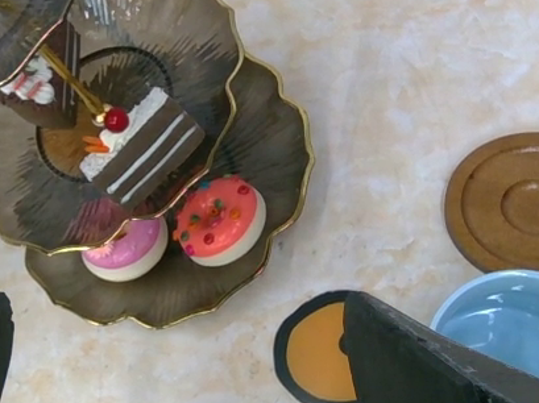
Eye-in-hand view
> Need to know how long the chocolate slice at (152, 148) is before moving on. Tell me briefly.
In real life, the chocolate slice at (152, 148) is about 62 mm long.
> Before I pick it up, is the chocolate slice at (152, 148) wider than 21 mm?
yes
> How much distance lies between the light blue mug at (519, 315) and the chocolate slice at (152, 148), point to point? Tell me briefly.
Straight-line distance, the light blue mug at (519, 315) to the chocolate slice at (152, 148): 240 mm.
